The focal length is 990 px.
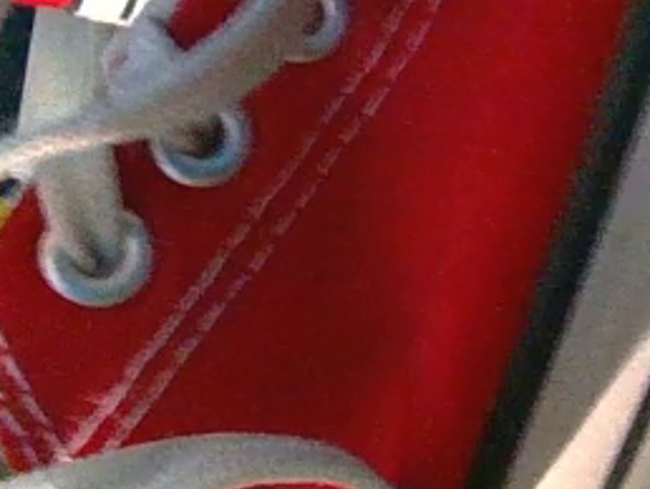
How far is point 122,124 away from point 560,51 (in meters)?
0.038

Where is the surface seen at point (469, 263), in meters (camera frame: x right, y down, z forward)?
(0.013, 0.002, 0.086)

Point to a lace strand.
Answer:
(172, 477)

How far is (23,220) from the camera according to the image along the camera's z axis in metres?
0.092

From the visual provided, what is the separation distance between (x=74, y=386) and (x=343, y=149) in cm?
3.2

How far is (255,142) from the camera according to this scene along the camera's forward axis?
91mm

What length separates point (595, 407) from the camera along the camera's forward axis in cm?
9.1

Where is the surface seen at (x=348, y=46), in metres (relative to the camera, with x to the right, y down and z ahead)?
(0.002, -0.018, 0.091)

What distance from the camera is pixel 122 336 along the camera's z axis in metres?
0.090

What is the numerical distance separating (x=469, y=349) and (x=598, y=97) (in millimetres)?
25

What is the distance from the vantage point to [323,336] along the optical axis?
91 mm

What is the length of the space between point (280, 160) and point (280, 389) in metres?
0.021

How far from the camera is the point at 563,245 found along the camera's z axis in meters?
0.083

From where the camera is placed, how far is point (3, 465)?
0.092 metres

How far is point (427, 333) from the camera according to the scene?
8.8 cm
